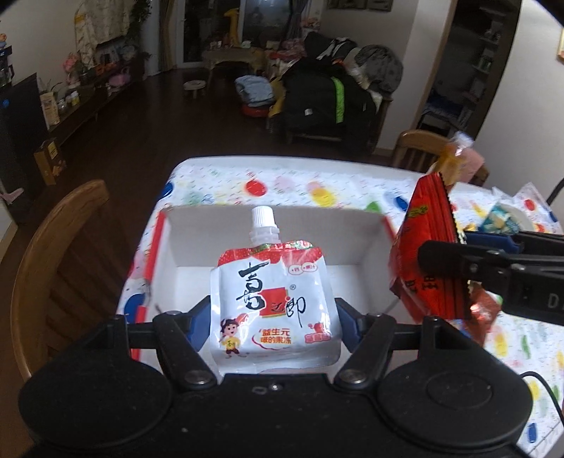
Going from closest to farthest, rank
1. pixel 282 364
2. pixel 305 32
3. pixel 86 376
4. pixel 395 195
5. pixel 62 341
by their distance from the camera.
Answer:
pixel 86 376 → pixel 282 364 → pixel 62 341 → pixel 395 195 → pixel 305 32

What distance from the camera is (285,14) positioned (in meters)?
3.234

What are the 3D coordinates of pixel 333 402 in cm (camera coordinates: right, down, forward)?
(1.3, 3.7, 5.1)

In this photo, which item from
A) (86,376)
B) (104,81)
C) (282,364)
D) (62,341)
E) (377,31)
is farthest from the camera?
(104,81)

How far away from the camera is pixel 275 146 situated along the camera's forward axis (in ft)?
6.613

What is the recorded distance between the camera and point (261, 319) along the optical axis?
13.1cm

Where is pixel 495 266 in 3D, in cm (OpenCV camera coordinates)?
(10.5, 1.3, 9.4)

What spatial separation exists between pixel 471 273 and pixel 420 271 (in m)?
0.038

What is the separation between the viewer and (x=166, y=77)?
130.16 inches

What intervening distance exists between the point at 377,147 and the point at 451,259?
232.8 centimetres

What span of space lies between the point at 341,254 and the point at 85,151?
7.979 feet

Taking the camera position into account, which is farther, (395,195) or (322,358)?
(395,195)

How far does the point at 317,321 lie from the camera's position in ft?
0.420

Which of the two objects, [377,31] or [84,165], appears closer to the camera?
[84,165]

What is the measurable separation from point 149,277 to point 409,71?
7.603ft

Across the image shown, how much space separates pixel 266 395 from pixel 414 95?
8.049 feet

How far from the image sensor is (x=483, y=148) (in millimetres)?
992

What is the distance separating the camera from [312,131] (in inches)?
73.81

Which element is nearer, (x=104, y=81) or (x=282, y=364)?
(x=282, y=364)

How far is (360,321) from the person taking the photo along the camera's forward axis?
10.8 centimetres

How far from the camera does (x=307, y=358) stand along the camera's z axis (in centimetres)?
12.3

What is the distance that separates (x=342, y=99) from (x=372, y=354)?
1964mm

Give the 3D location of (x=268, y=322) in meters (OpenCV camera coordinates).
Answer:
(-0.004, 0.042, 0.130)
